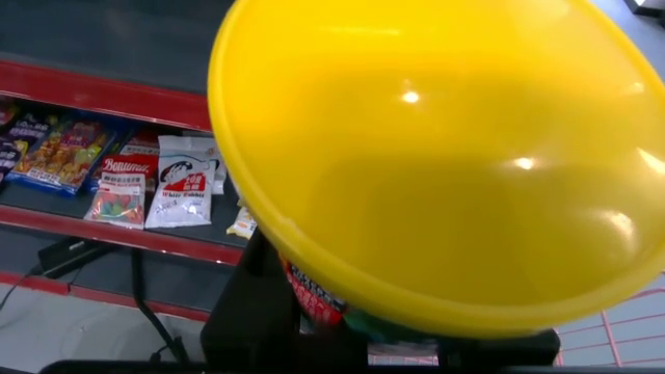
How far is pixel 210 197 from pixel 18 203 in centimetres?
41.0

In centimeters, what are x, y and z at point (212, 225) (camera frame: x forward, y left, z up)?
(74.2, 25.2, -8.4)

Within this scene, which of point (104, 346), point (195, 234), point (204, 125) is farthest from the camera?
point (104, 346)

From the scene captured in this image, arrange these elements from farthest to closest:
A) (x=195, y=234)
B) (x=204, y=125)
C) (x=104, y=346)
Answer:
(x=104, y=346) → (x=195, y=234) → (x=204, y=125)

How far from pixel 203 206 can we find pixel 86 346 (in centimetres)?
70.3

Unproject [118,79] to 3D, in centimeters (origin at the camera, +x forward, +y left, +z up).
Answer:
(38.5, 23.6, 12.1)

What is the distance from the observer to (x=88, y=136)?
2.673 ft

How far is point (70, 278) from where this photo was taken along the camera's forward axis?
41.98 inches

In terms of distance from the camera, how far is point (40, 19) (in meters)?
0.449

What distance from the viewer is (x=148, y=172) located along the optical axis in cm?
76.1

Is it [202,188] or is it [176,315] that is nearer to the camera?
[202,188]

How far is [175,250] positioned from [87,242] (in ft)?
1.798

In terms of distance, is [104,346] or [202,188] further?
[104,346]

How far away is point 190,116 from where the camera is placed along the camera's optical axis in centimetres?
39.0

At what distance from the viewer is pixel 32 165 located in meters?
0.767

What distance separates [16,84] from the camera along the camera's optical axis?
0.402 m

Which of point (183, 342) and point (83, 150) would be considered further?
point (183, 342)

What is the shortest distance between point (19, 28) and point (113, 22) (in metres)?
0.105

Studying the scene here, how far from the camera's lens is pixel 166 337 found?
1037 millimetres

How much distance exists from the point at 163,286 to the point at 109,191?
427mm

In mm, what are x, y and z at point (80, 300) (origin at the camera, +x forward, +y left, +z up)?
(1098, 794, -364)

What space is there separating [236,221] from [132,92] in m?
0.391

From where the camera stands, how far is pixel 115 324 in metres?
1.066
